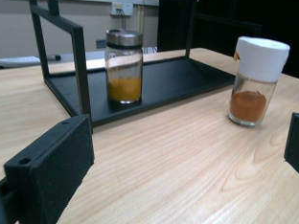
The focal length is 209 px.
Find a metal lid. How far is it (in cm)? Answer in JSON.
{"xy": [124, 38], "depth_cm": 33.5}
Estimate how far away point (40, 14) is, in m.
0.330
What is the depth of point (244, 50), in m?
0.331
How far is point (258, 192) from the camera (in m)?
0.254
